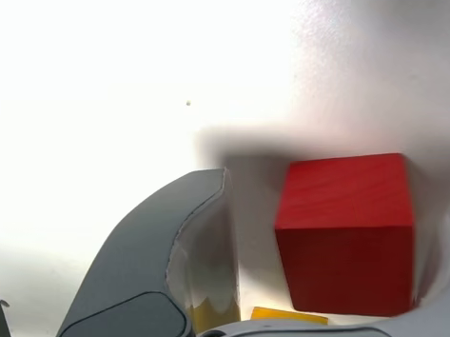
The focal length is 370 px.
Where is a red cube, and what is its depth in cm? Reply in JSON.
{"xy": [349, 233], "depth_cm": 10.9}
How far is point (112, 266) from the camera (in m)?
0.083
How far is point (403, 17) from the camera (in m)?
0.105
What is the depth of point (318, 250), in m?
0.115
